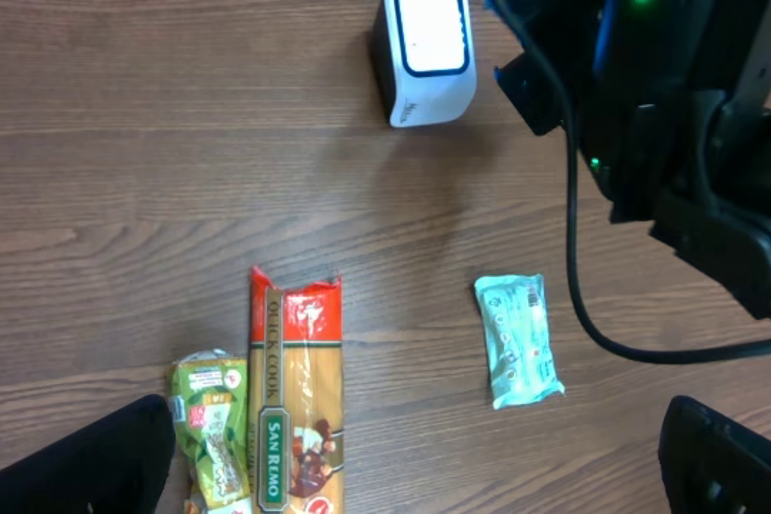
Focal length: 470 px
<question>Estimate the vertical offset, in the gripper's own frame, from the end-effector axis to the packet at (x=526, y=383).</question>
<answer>Shift 25.0 centimeters down.</answer>
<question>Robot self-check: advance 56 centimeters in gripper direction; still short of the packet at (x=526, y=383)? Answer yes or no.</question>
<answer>no</answer>
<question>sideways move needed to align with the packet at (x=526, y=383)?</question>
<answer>For the packet at (x=526, y=383): 11.9 centimeters right.</answer>
